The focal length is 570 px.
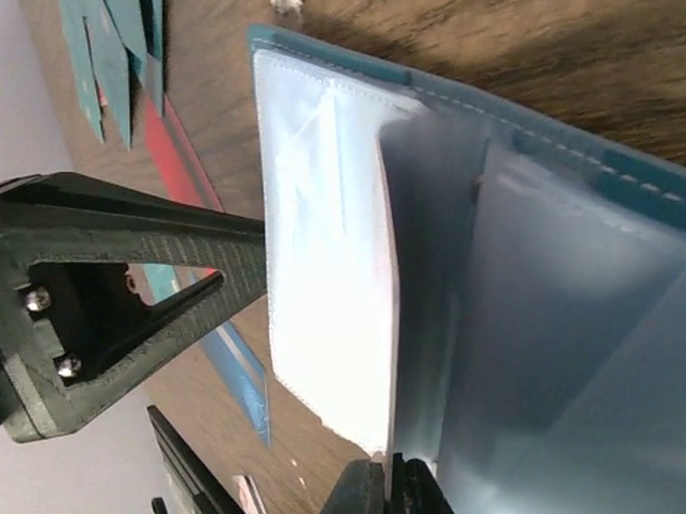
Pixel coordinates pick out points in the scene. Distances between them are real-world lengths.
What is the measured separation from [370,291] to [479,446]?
0.039 metres

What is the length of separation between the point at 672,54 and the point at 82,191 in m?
0.162

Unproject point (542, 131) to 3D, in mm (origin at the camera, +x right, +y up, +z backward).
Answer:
(29, 18, -82)

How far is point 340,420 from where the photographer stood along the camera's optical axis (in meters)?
0.149

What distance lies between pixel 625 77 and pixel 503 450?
6.5 cm

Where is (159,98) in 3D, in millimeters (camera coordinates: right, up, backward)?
(-77, 67, -248)

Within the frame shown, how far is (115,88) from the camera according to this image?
0.304m

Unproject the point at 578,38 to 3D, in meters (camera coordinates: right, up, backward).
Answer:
(0.032, 0.029, -0.076)

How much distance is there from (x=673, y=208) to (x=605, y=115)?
17 millimetres

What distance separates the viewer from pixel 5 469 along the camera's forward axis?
61.0 cm

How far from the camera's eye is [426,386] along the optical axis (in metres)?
0.112

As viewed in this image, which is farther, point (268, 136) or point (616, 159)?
point (268, 136)

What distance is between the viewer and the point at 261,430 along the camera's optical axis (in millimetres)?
270

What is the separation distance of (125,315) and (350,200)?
0.348 feet

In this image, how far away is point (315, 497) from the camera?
0.231 meters

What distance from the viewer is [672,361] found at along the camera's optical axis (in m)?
0.067

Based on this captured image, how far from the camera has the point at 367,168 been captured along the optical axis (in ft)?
0.369

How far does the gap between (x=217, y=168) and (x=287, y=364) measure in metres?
0.086

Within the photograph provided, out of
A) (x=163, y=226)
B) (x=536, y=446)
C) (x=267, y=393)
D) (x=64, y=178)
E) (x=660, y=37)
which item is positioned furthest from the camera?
(x=267, y=393)

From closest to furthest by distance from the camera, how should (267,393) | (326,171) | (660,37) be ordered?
(660,37) < (326,171) < (267,393)

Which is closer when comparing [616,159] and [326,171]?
[616,159]

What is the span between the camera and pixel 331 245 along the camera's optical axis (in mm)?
132

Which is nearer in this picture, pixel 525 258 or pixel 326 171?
pixel 525 258
